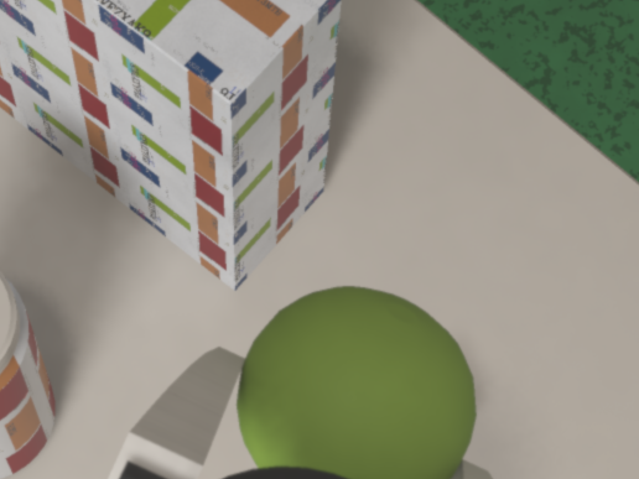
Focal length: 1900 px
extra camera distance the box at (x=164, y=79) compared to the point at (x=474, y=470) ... 21.4 cm
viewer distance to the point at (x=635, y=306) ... 84.6 cm
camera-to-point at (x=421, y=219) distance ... 85.8 cm
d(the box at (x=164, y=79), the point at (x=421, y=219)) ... 20.3 cm
